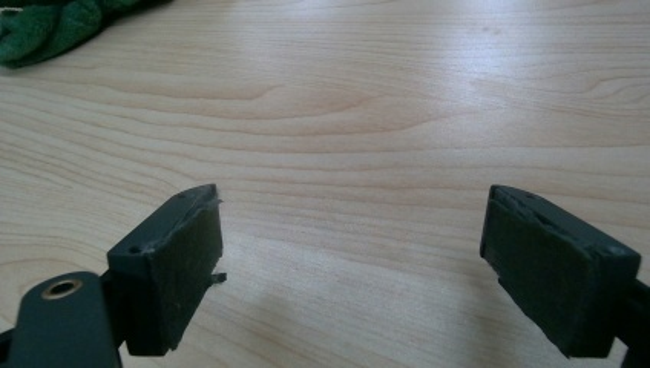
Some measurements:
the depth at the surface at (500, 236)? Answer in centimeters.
8.4cm
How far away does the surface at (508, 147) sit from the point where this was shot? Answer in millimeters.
134mm
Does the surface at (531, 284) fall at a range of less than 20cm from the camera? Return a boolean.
True
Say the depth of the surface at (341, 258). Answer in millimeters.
117mm
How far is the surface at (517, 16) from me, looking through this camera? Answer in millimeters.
185mm
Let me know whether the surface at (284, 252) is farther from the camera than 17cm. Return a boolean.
False
